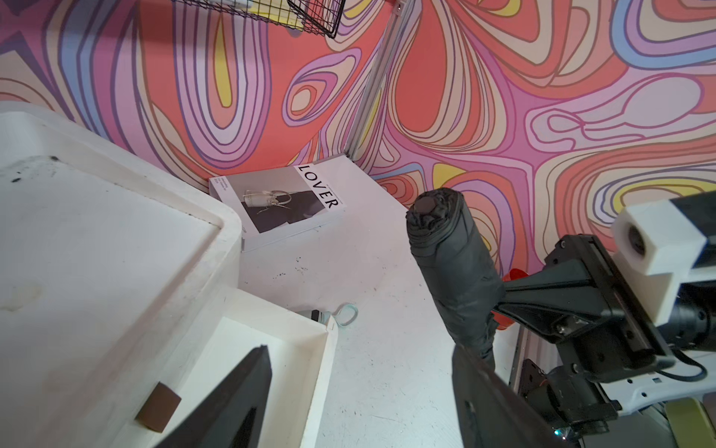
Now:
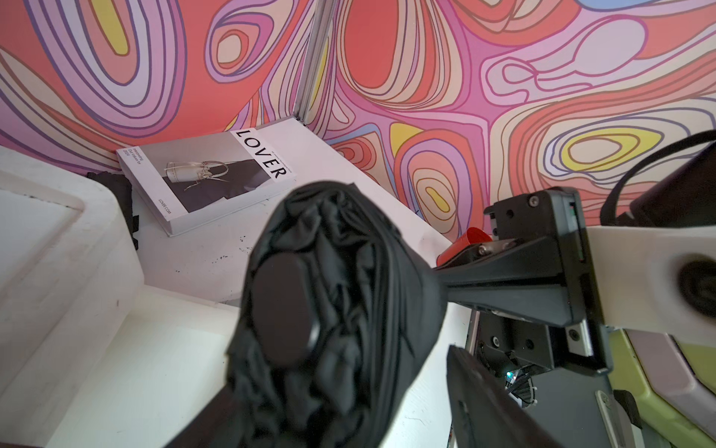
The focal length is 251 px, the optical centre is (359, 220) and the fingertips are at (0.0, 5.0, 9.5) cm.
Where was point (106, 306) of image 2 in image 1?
[220, 300]
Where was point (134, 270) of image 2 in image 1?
[236, 275]
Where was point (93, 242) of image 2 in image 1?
[228, 250]
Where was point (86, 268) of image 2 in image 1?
[223, 268]
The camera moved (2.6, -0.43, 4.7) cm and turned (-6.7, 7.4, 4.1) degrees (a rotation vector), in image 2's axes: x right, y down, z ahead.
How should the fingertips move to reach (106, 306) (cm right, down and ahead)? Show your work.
Same point in image 1: (220, 300)
Lens distortion: small
Corrected for the turn = (220, 300) rotated by (6.7, -7.4, -4.1) degrees = (185, 285)
Disparity in x = 185 − 106 = 79 px
Pixels from centre = 185 − 359 = -174 px
Depth = (focal length × move right − pixels from centre × move ahead) ÷ disparity = (251 × 2.6 − (-174) × 4.7) ÷ 79 = (652.6 − (-817.8)) ÷ 79 = 1470.4 ÷ 79 = 18.6 cm
Right of the camera ≈ -18.8 cm
Down from the camera ≈ 6.0 cm
Offset = (right, down, depth) − fingertips = (-18.8, 6.0, 18.6) − (0.0, 5.0, 9.5) = (-18.8, 1.0, 9.1) cm
Between the fingers? no
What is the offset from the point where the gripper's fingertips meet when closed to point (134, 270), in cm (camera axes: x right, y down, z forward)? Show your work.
Same point in image 1: (236, 275)
Lens distortion: small
Corrected for the turn = (236, 275) rotated by (6.7, -7.4, -4.1) degrees = (200, 258)
Disparity in x = 200 − 134 = 66 px
Pixels from centre = 200 − 359 = -159 px
Depth = (focal length × move right − pixels from centre × move ahead) ÷ disparity = (251 × 2.6 − (-159) × 4.7) ÷ 66 = (652.6 − (-747.3)) ÷ 66 = 1399.9 ÷ 66 = 21.2 cm
Right of the camera ≈ -19.1 cm
Down from the camera ≈ 4.0 cm
Offset = (right, down, depth) − fingertips = (-19.1, 4.0, 21.2) − (0.0, 5.0, 9.5) = (-19.1, -1.0, 11.7) cm
Between the fingers? no
